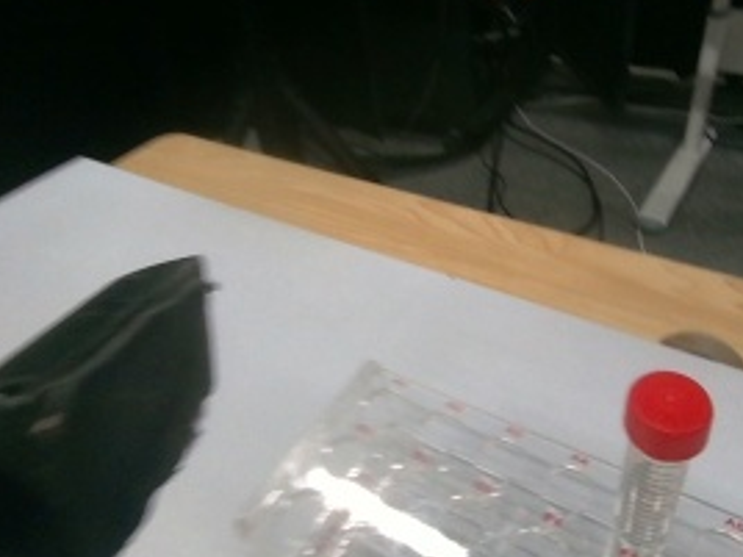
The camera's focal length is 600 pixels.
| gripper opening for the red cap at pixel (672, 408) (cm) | 2 |
